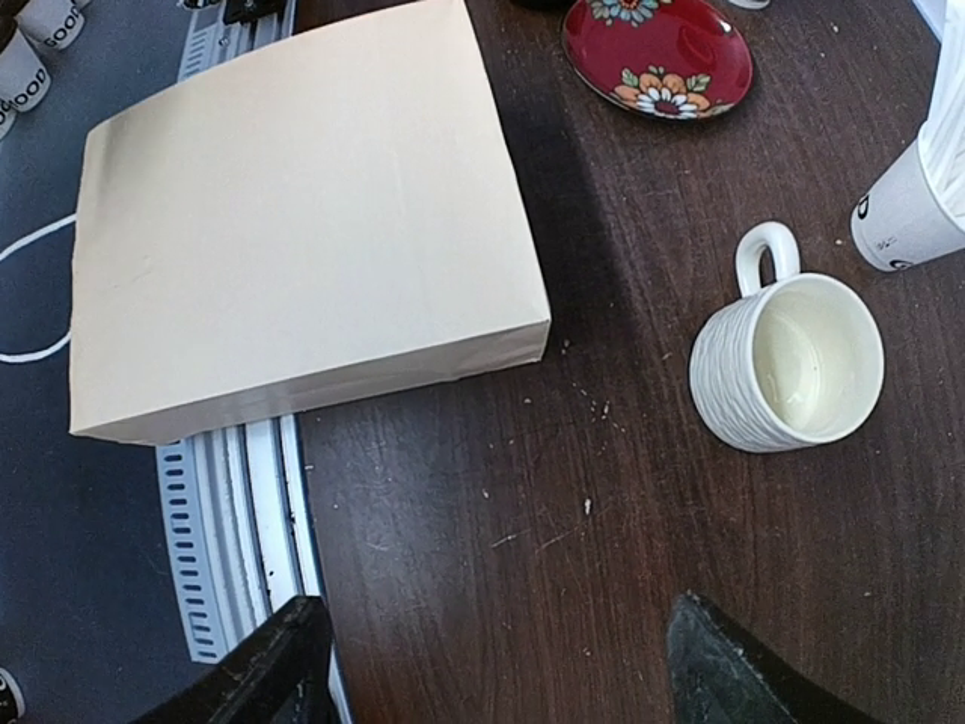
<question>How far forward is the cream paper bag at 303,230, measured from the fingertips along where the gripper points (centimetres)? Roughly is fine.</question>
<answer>17 centimetres.</answer>
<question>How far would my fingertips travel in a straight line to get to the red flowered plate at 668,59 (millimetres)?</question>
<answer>415 millimetres.</answer>
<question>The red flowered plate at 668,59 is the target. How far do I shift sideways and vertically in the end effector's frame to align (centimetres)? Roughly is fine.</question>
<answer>Right 14 centimetres; up 17 centimetres.</answer>
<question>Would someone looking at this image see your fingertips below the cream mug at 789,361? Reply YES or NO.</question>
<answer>YES.</answer>
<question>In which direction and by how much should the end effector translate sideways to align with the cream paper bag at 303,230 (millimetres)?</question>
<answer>Left 92 millimetres.</answer>
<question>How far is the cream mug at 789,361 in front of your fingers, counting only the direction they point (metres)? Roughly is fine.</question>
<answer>0.22 metres.</answer>
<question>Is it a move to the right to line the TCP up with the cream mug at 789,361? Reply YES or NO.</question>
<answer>YES.</answer>
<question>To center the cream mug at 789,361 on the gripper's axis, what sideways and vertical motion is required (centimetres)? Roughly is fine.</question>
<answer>Right 20 centimetres; down 4 centimetres.</answer>
